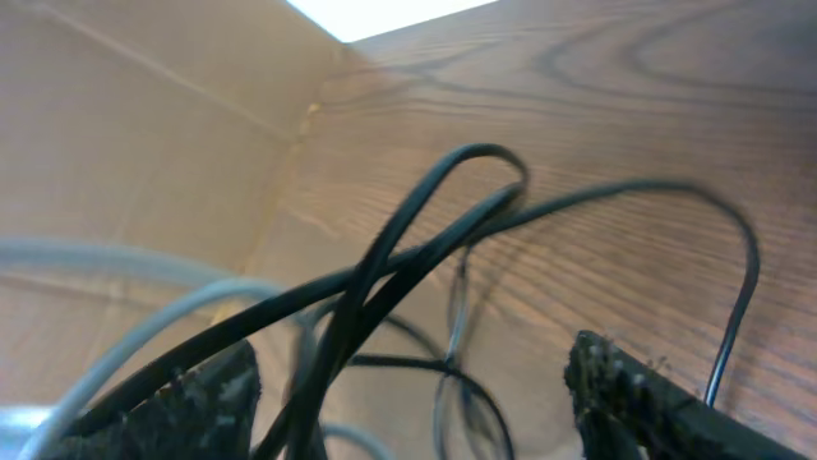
The sideways correction needed to align the end effector with the wooden side board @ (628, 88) is 18 cm to the right.
Along where the gripper points, the separation between its tips and the wooden side board is 29 cm.
In the gripper's own frame, the wooden side board's up/down displacement from the approach line is 3 cm up.
